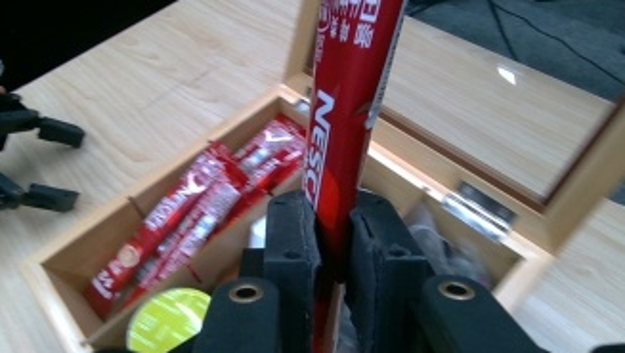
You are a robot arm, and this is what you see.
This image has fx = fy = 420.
How far off is the stick at [348, 100] from whoever took this picture? That's 78 millimetres.
Looking at this photo, would you say the surface at [538, 144] is nearer to the camera than the surface at [409, 287]? (Y/N) N
How far does the camera sit from the surface at [373, 277]? Looks like 75 millimetres.
From this vantage point, how far off is the surface at [192, 109]? Estimated at 436 millimetres.
Using depth, how far is the stick at [348, 100] from the surface at [134, 109]? Straight line: 419 millimetres.
Looking at this photo, what's the depth of the surface at [159, 294]? It's about 237 millimetres away.
Checking: how far is the surface at [134, 109] from my camera right now? Looks like 442 millimetres.
need distance the surface at [532, 277] to the surface at [409, 287] Straight line: 189 millimetres.
